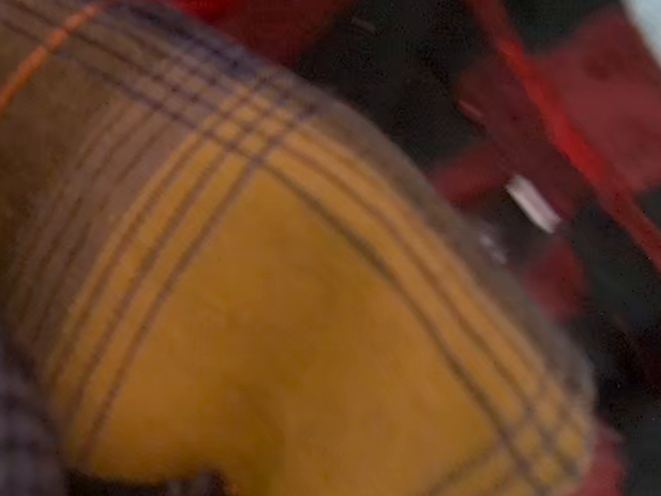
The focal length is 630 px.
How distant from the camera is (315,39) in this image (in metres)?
0.144

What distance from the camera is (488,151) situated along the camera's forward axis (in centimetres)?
16.1

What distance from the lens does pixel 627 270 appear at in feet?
0.551

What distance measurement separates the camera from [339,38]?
145 millimetres

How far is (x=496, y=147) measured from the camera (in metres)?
0.161

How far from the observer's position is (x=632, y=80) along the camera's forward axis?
0.173 metres

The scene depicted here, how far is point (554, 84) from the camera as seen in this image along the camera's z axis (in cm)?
16.7

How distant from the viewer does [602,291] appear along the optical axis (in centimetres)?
16.7
